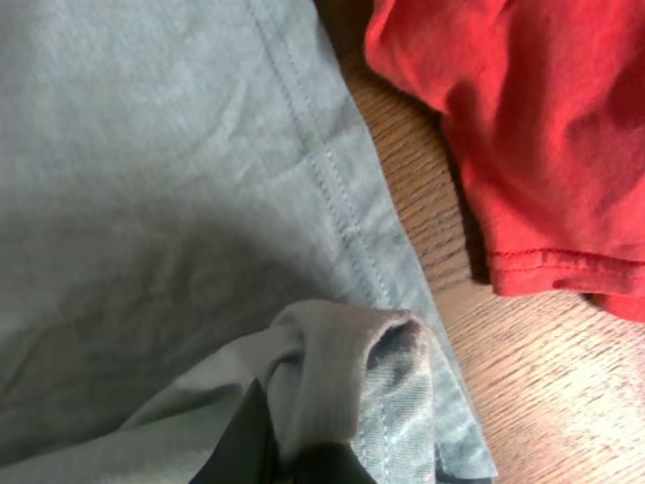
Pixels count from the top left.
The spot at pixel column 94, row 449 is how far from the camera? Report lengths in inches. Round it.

Estimated at 6 in.

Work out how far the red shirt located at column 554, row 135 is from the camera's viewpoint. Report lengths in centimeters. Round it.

Around 12 cm.

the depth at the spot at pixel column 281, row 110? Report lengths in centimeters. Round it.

15 cm or so.

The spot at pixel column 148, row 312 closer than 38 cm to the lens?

Yes.

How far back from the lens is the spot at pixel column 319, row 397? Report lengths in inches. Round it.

The spot at pixel column 319, row 397 sits about 3 in away.

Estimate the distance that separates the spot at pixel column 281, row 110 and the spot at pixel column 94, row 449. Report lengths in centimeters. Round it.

Best guess: 14 cm.

